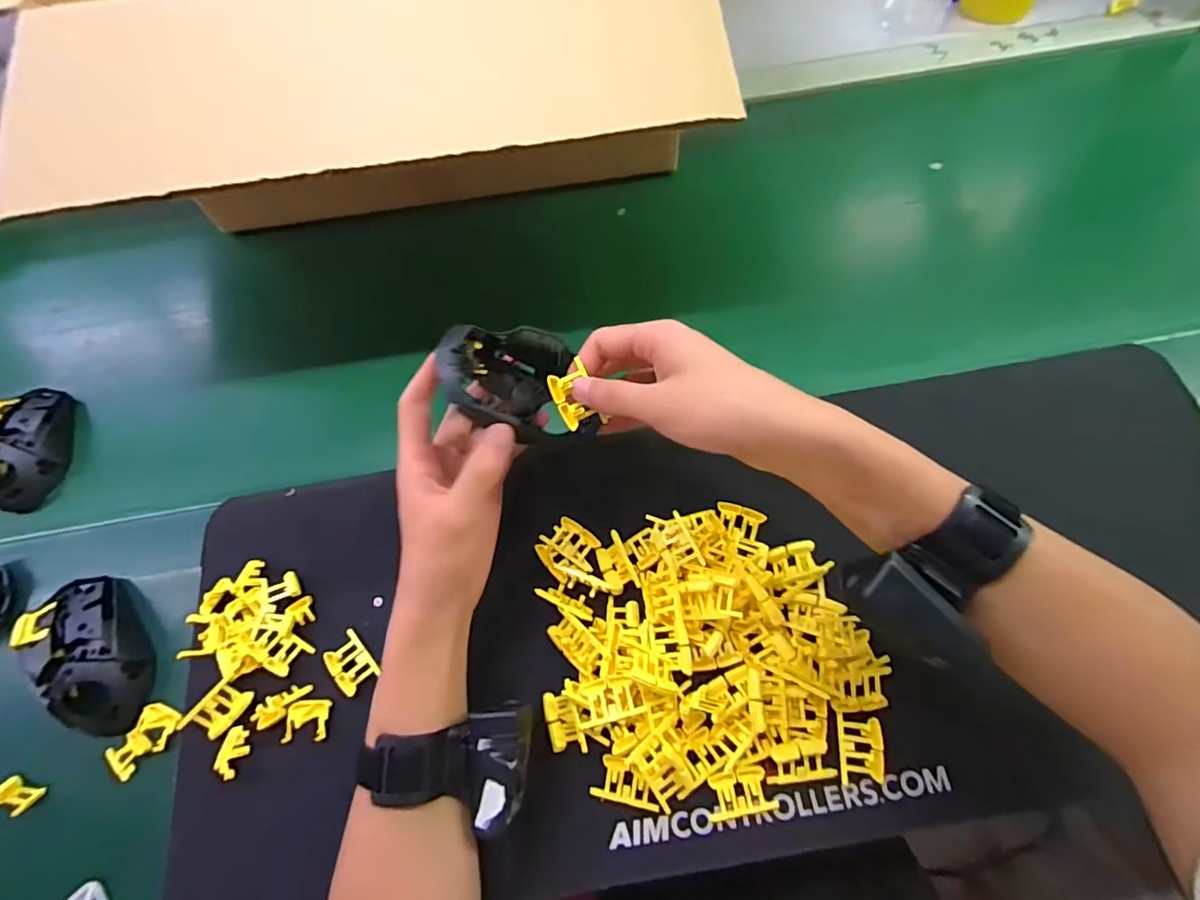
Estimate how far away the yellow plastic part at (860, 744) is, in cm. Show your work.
Edge pixels: (842, 714), (845, 783)
Real size ≈ 4.4 cm
Apparent size = √((845 - 842)² + (783 - 714)²) = 69 px
Focal length ≈ 530 px
Distance from the camera = focal length · real size / apparent size = 530 · 4.4 / 69 = 33.8 cm
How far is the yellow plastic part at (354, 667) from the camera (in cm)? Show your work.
Edge pixels: (346, 630), (377, 675)
Real size ≈ 4.0 cm
Apparent size = √((377 - 346)² + (675 - 630)²) = 55 px
Distance from the camera = focal length · real size / apparent size = 530 · 4.0 / 55 = 38.5 cm
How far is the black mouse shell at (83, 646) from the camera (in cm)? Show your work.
Edge pixels: (93, 577), (93, 736)
Real size ≈ 11.5 cm
Apparent size = 736 - 577 = 159 px
Distance from the camera = focal length · real size / apparent size = 530 · 11.5 / 159 = 38.3 cm
